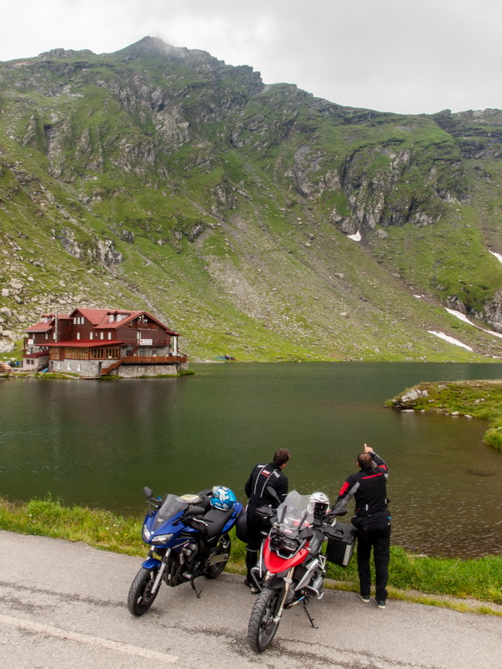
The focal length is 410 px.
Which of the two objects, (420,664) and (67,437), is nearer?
(420,664)

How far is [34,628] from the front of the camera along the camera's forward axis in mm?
7671

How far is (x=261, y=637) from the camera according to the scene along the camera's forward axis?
7283 mm

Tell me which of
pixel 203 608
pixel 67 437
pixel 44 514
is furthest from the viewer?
pixel 67 437

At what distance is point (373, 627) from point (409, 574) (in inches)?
112

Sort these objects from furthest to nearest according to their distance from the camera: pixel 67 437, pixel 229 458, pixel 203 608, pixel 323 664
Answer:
pixel 67 437
pixel 229 458
pixel 203 608
pixel 323 664

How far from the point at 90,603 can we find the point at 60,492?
13.8 meters

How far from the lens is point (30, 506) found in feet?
48.9

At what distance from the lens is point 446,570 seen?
10.7 meters

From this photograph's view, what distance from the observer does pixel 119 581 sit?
9.74 meters

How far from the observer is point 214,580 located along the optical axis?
1021 cm

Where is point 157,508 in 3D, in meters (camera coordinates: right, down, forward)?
(-2.15, 4.03, 9.48)

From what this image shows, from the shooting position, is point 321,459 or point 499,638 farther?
point 321,459

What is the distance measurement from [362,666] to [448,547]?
10596mm

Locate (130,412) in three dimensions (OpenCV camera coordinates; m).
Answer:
(-13.10, 8.65, 44.86)

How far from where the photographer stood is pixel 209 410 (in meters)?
46.4

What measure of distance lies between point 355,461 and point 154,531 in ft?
70.2

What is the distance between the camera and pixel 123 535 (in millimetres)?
12787

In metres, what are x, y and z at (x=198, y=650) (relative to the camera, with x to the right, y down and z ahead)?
(-0.92, 5.52, 7.19)

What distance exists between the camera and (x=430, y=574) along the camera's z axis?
10.5 metres

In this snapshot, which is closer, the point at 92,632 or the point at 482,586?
the point at 92,632

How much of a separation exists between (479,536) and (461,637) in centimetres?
1055

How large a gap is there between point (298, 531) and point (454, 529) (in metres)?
12.5
